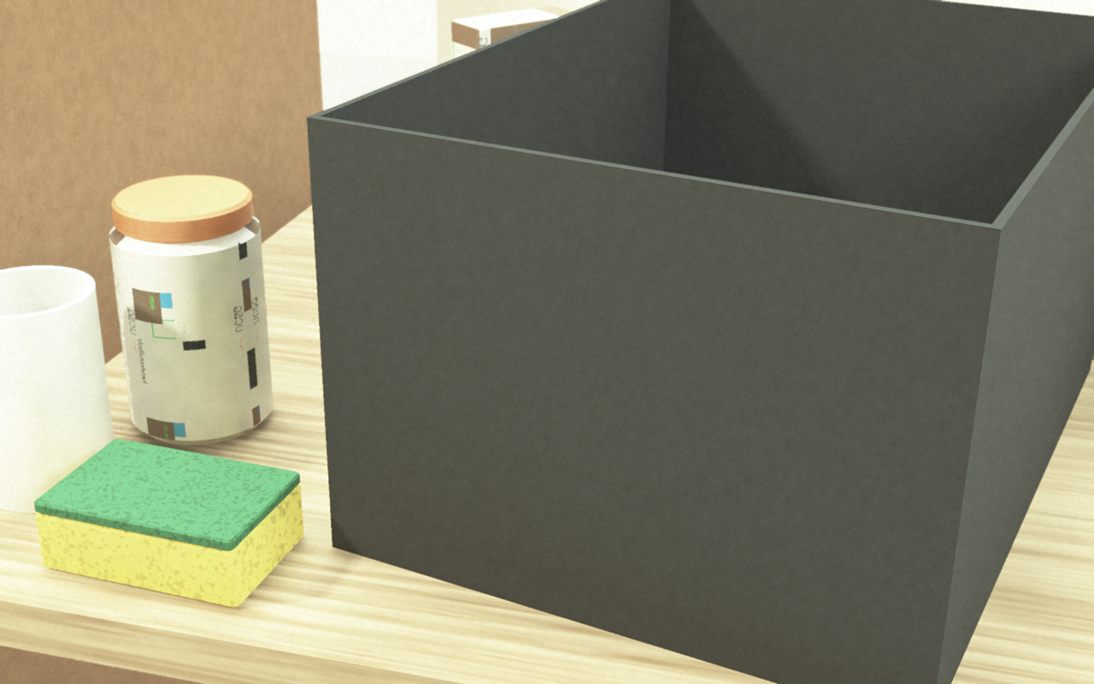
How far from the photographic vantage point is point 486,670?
650 millimetres

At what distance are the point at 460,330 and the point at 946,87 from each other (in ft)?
1.356

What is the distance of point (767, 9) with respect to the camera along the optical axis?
0.949 m

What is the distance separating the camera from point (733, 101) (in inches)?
38.68

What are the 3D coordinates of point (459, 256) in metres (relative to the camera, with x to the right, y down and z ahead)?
(-0.038, -0.037, 0.640)

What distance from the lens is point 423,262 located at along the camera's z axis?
0.650 metres

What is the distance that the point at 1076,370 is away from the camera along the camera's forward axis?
86.2 cm

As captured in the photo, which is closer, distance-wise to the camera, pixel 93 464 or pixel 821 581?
pixel 821 581

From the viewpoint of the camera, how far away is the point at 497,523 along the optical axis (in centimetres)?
68.5

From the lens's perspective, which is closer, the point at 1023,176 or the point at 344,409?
the point at 344,409

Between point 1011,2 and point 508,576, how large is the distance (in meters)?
0.887

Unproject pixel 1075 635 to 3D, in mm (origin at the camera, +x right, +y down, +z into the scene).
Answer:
(241, 134, 678)

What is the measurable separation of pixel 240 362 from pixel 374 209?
20.9 cm

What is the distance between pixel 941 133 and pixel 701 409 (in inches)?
15.60

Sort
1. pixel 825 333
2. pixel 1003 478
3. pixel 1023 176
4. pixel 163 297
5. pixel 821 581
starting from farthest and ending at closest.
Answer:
pixel 1023 176 > pixel 163 297 > pixel 1003 478 > pixel 821 581 > pixel 825 333

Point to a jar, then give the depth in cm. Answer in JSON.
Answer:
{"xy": [191, 309], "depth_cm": 79.8}

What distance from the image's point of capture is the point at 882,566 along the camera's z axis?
1.962 ft

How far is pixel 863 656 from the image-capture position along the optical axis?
61.8 centimetres
